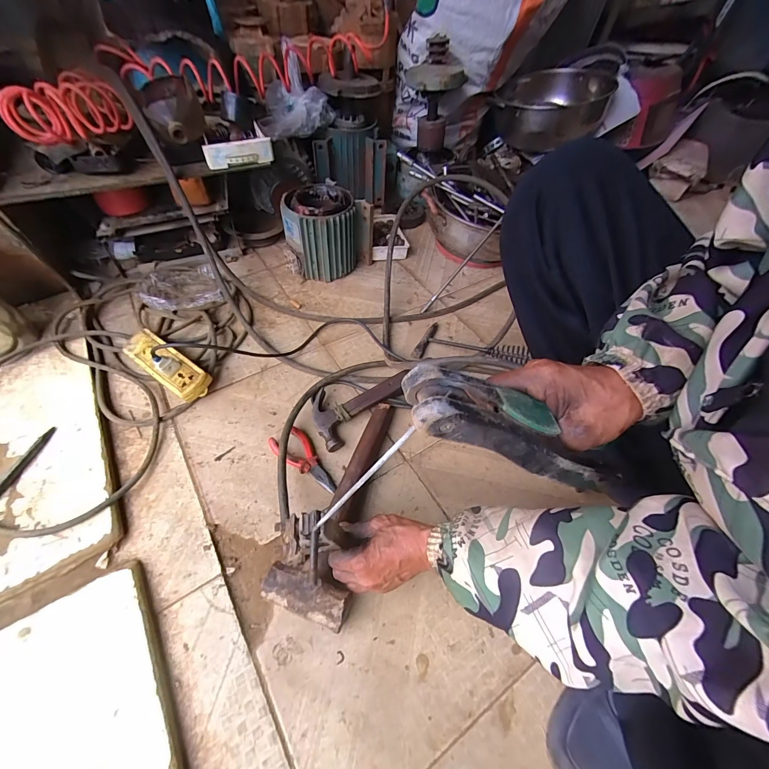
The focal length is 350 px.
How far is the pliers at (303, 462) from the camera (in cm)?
54.4
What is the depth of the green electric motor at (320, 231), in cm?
80.1
